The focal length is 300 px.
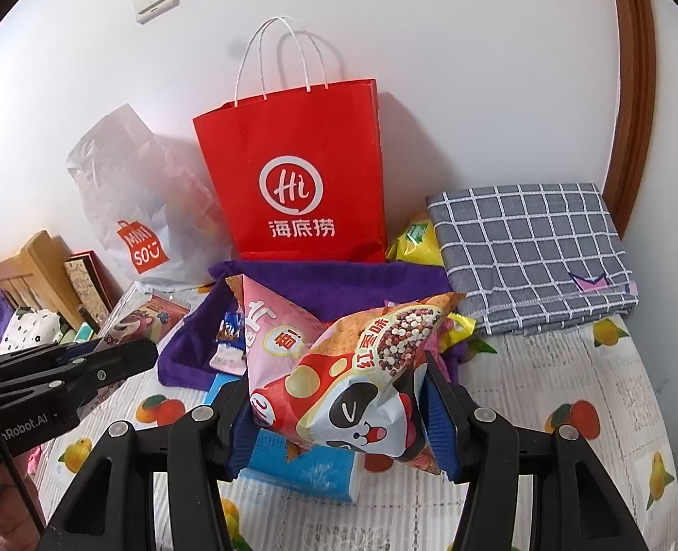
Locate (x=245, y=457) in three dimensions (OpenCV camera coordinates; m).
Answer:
(-0.028, 0.054, 0.074)

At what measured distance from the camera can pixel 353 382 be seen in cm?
7.5

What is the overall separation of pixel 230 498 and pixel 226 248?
0.367m

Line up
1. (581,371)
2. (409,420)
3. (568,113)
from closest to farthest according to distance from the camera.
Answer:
(409,420)
(581,371)
(568,113)

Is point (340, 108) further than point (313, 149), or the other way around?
point (313, 149)

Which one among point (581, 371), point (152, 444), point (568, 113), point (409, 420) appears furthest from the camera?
point (568, 113)

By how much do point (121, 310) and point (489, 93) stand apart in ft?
2.401

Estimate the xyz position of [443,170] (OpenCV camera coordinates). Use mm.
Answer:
(167, -169, 440)

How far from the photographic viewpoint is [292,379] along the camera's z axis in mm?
82

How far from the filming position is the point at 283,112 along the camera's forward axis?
0.988 ft

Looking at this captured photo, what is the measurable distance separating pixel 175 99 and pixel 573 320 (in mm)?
696

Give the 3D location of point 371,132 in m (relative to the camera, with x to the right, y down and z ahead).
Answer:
(0.036, -0.161, 0.309)

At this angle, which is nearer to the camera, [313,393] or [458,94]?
[313,393]

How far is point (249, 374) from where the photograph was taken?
8.8cm

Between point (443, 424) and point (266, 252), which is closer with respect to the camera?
point (443, 424)

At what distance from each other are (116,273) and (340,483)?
0.826 metres

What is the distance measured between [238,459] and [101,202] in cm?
44.9

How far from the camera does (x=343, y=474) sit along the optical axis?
19.2 cm

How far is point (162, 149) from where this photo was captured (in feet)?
1.185

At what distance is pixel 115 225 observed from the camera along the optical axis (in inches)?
14.96

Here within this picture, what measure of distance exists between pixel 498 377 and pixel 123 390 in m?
0.495

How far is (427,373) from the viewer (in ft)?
0.310

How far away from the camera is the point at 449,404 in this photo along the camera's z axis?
0.078 m
